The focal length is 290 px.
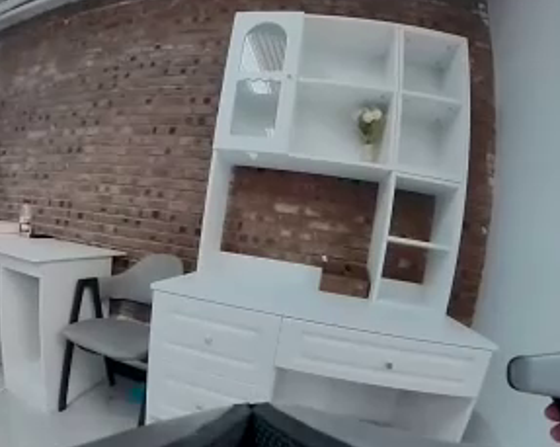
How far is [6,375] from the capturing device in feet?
3.178

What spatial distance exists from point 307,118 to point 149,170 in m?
0.881

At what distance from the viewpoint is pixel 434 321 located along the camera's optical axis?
0.958 m

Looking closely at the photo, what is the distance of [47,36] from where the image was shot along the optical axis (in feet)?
5.487

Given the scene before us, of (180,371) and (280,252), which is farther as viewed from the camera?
(280,252)

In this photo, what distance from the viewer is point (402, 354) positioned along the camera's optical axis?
0.729 meters

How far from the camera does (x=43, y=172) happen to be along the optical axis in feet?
5.269

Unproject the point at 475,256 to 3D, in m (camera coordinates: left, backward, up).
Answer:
(-0.997, -1.381, -0.147)

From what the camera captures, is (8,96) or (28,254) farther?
(8,96)

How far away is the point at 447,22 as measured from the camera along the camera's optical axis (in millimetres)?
1447

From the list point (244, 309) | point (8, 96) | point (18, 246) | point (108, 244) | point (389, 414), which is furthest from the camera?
point (8, 96)

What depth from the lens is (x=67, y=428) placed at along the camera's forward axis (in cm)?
88.6

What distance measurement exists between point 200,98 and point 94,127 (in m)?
0.698

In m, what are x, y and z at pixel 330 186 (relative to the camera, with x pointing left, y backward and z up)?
(-0.246, -1.436, 0.181)

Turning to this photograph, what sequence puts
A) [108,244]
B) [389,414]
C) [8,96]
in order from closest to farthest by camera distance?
[389,414] < [108,244] < [8,96]

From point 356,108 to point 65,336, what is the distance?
5.274 feet

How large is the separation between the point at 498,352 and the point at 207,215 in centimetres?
138.7

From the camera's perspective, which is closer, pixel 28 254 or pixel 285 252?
pixel 28 254

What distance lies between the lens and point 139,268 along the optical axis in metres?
1.392

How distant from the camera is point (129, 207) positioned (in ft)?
5.025

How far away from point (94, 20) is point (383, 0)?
1.851 m

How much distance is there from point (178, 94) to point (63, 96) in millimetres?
885

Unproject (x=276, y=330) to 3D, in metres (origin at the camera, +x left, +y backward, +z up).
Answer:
(0.007, -0.764, -0.290)
